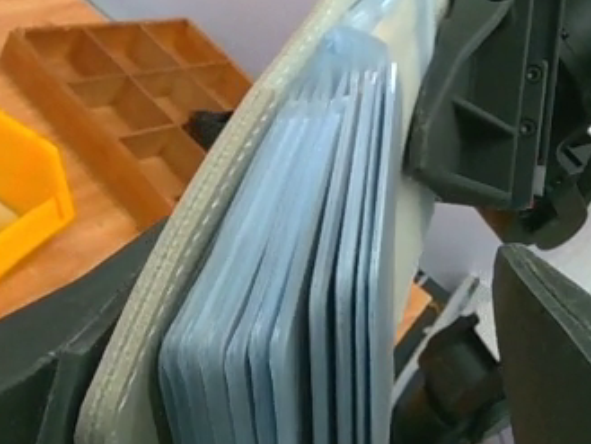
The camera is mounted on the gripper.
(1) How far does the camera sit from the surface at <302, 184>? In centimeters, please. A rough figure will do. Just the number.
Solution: 11
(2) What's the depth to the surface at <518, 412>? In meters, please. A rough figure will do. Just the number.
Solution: 0.12
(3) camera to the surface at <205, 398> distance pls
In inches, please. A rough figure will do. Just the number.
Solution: 4
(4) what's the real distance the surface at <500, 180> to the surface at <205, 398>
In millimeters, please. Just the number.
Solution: 169
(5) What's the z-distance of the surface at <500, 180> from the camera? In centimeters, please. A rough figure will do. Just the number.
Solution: 24
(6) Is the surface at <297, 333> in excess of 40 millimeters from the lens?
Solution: Yep.
